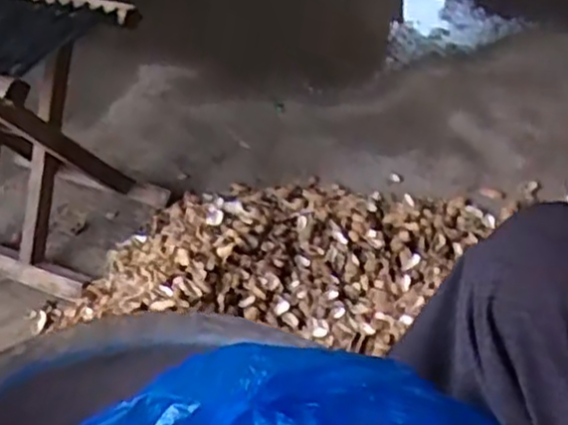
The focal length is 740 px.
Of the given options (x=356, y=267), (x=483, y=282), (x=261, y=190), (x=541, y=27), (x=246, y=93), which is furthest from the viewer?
(x=246, y=93)

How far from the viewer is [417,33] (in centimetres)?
122.1

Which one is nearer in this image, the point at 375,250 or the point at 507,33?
the point at 375,250

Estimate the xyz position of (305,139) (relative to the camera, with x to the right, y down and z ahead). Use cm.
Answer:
(3.3, -11.3, 115.0)

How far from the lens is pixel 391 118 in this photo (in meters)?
1.144

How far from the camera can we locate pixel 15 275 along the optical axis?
3.243 feet

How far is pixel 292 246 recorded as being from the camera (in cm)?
91.9

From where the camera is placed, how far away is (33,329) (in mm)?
929

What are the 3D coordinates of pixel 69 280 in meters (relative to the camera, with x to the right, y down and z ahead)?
(-0.281, 0.089, 0.961)

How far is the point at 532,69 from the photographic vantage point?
3.647ft

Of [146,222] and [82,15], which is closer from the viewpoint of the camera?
[82,15]

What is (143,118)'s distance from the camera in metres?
1.302

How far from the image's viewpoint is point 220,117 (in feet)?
3.901

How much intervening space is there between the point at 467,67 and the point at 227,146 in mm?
391

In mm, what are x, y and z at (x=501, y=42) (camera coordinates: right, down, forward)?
(329, -258, 1142)

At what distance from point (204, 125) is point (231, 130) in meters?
0.047

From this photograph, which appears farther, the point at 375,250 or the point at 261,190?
the point at 261,190

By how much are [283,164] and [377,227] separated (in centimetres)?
19.7

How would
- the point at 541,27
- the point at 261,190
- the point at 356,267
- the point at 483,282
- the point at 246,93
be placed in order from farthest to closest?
1. the point at 246,93
2. the point at 541,27
3. the point at 261,190
4. the point at 356,267
5. the point at 483,282

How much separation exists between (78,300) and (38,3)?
0.378 meters

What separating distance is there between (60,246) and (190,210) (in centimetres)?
19.5

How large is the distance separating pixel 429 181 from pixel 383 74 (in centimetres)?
23.9

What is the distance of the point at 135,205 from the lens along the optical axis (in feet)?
3.537
